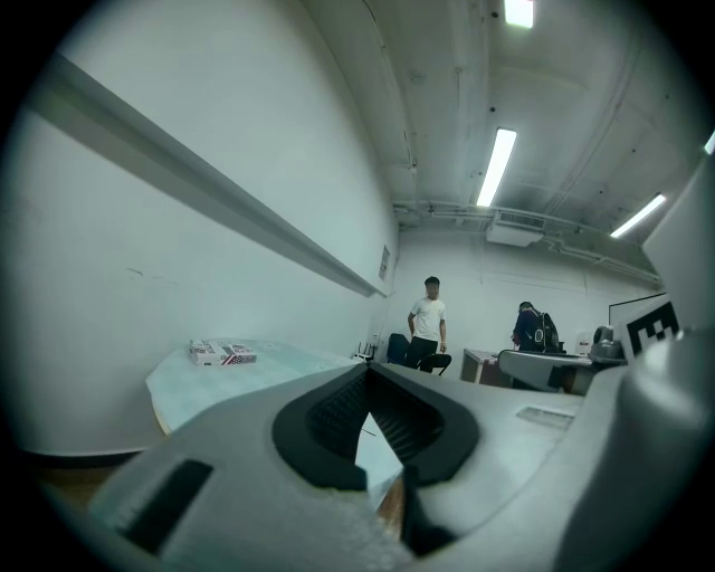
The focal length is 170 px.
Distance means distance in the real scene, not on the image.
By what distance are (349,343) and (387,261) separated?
1574 millimetres

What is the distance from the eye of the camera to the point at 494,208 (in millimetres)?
2125

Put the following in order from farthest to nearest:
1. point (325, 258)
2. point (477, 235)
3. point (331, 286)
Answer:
1. point (477, 235)
2. point (331, 286)
3. point (325, 258)

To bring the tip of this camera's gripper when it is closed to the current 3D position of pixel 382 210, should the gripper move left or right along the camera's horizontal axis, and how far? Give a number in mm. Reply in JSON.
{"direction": "right", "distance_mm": 319}

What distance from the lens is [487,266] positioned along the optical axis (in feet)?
9.46

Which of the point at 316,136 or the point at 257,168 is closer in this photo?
the point at 257,168

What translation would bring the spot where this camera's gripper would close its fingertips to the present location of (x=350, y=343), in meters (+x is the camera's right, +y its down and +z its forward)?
(-0.168, 0.789, 2.204)

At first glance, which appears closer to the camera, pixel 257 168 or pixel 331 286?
pixel 257 168

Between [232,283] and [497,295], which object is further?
[497,295]

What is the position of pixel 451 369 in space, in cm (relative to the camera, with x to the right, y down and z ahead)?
(163.5, 154.0, 265.2)

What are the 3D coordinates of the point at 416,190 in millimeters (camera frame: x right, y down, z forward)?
(867, -1494, 2409)

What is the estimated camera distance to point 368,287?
2.69m

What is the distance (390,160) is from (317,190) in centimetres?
150.4

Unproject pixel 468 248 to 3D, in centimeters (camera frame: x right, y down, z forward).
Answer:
(220.8, -74.0, 310.2)

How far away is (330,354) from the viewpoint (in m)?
1.09

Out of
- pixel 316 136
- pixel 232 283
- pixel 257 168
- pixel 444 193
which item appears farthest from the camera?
pixel 444 193

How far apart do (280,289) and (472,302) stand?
124.65 inches

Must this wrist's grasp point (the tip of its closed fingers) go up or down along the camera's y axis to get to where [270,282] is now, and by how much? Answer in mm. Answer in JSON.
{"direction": "up", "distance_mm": 69}

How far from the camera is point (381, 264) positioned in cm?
276.5

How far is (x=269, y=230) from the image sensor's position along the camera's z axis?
1.03 metres

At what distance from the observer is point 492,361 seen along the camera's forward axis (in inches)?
73.24

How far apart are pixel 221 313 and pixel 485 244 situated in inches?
163.08

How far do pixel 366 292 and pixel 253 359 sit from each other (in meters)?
2.13

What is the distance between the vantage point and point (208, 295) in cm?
70.3

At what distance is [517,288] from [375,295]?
9.172 ft

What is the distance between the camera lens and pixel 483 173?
73.36 inches

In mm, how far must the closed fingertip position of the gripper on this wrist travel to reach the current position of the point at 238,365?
733
